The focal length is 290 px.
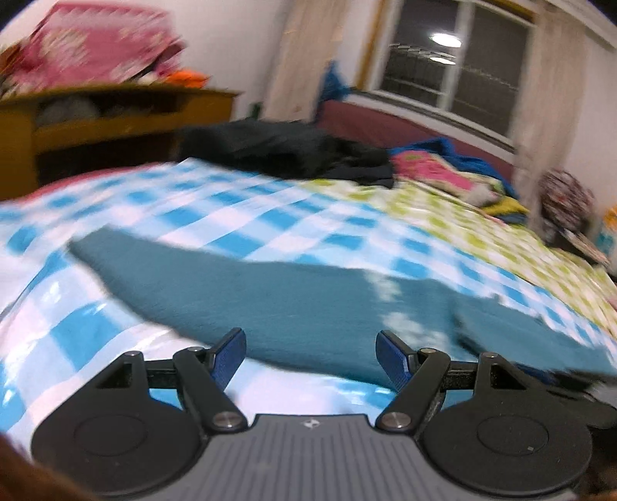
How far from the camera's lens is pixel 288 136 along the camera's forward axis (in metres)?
0.653

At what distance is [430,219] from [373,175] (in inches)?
10.16

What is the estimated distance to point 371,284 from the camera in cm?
30.4

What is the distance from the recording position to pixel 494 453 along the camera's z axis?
4.1 cm

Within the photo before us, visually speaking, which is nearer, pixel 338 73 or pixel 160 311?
pixel 160 311

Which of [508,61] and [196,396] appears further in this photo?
[508,61]

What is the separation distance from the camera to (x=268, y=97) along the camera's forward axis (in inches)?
75.31

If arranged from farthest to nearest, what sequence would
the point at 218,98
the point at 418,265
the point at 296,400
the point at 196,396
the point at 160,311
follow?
1. the point at 218,98
2. the point at 418,265
3. the point at 160,311
4. the point at 296,400
5. the point at 196,396

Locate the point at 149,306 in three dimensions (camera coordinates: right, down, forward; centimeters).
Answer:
(-13.5, 3.2, 21.2)

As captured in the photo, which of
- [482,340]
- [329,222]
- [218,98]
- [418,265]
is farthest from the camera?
[218,98]

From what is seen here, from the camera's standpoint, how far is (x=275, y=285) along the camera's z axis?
0.877 ft

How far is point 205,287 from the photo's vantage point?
0.248 meters

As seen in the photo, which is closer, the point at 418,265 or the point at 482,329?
the point at 482,329

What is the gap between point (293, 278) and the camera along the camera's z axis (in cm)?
28.2

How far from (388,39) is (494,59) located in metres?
0.927

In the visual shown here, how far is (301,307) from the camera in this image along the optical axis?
0.248 metres

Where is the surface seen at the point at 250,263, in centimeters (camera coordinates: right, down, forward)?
(-6.3, -0.5, 29.5)

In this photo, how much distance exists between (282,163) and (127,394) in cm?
67.3

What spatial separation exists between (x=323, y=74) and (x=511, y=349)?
2.262 metres

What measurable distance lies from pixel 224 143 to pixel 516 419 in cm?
72.3

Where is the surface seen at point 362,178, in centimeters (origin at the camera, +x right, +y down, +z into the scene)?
(15.3, -26.8, 83.0)

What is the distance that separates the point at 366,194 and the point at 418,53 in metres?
2.075

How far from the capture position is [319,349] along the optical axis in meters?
0.211
